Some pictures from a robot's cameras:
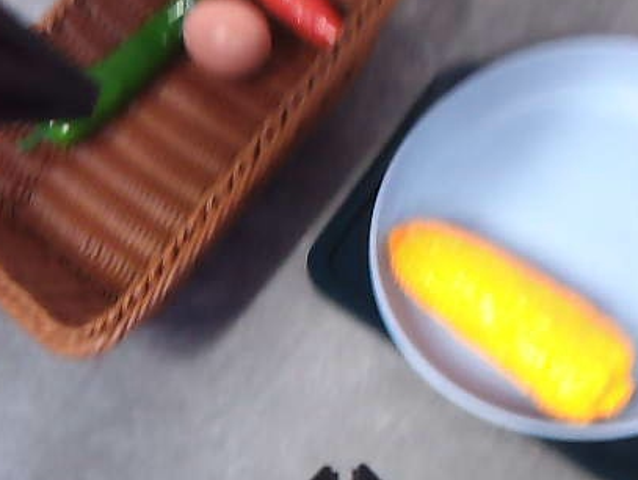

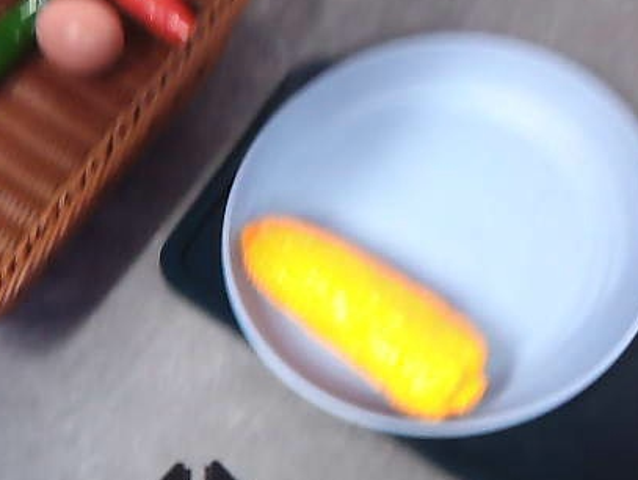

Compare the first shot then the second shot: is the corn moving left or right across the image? Left
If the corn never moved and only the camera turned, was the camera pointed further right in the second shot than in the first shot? Yes
